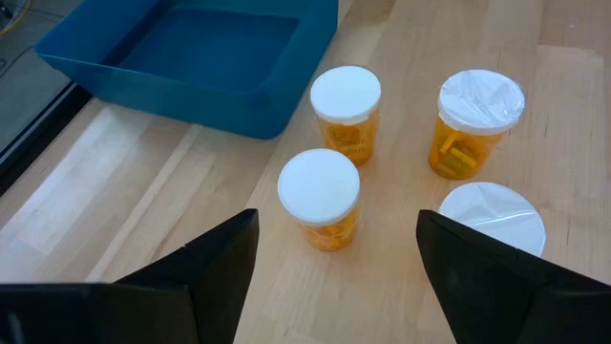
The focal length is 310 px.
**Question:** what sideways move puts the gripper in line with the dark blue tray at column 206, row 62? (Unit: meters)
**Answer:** 0.125 m to the left

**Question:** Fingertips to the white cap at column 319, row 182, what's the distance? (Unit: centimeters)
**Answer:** 6.2 cm

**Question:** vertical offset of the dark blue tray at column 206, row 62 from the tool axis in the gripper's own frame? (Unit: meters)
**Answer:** 0.056 m up

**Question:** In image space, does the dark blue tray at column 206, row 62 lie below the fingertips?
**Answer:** no

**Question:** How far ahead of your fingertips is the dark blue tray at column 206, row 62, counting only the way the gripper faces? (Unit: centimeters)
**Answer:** 27.0 cm

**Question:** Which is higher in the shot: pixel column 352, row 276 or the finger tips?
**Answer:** the finger tips

